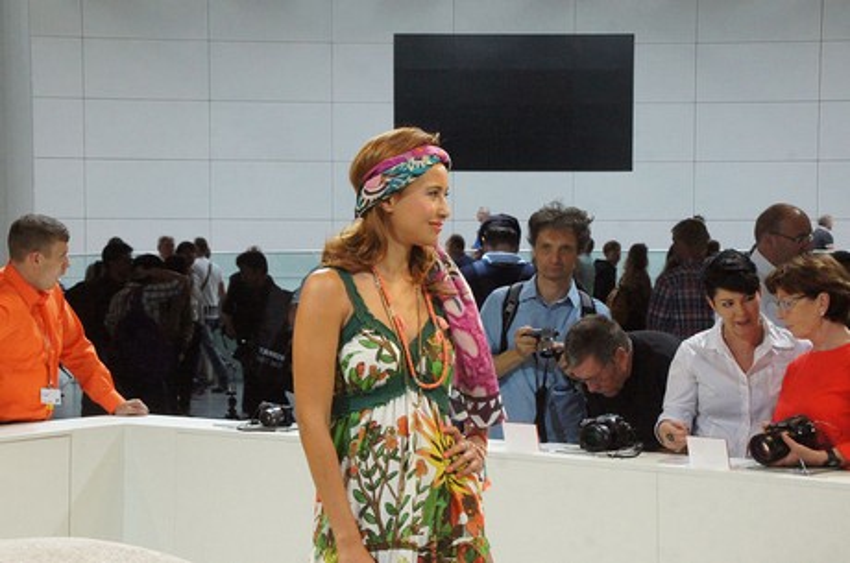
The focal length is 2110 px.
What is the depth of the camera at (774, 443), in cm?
580.0
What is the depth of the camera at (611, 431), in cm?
615.0
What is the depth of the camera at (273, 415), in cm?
695.0
